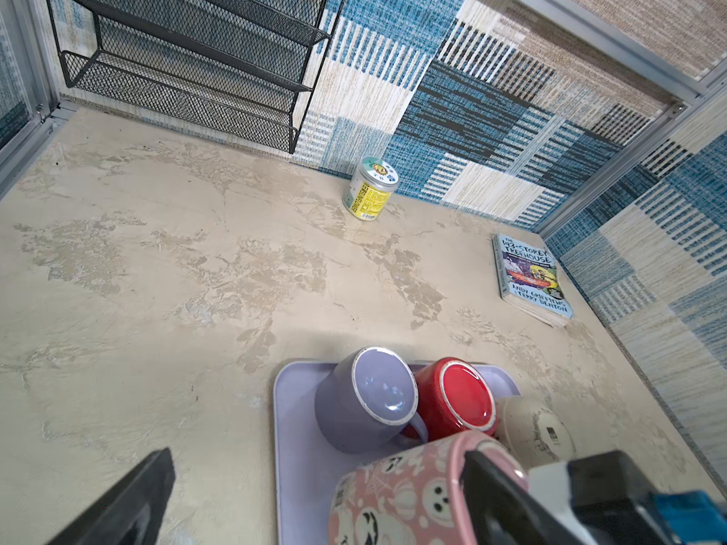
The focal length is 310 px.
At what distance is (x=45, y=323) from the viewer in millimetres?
265

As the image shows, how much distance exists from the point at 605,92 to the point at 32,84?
1.08m

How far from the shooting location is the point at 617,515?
14.1 cm

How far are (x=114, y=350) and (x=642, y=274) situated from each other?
1.01 m

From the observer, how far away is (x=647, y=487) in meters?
0.15

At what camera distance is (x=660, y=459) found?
1.936ft

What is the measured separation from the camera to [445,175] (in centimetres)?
77.8

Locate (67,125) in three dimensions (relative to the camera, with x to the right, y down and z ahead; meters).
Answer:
(-0.472, -0.220, 0.414)

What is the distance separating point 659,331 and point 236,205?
0.90m

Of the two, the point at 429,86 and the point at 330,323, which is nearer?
the point at 330,323

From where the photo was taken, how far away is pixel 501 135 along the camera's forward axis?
0.73m

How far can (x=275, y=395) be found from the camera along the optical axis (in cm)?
32.7

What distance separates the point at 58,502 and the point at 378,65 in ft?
2.25

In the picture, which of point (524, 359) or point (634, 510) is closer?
point (634, 510)

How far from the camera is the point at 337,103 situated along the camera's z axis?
59.1 centimetres

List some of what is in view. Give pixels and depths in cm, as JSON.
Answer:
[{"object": "pink mug", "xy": [399, 495], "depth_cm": 19.1}]

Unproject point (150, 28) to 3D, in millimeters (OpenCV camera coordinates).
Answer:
(-288, -310, 365)

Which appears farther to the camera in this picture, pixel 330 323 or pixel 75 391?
pixel 330 323
